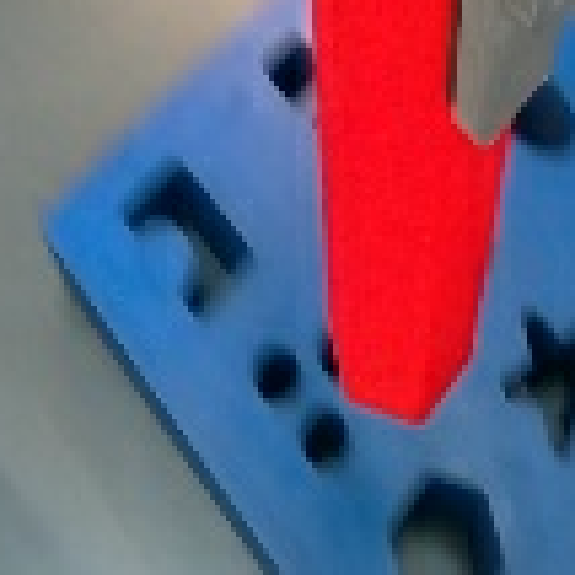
How far is the board near 233,357 from me, looking through this camera? No need to be exact. Say it as you would aloud.

thirty-four centimetres

How far is the surface at 249,72 from me, looking through this camera? No need to be exact. Say it as you would aloud.

thirty-eight centimetres

How far is the surface at 201,346 from me, looking through this camera? No need to be exact. Say it as you would aloud.

thirty-four centimetres

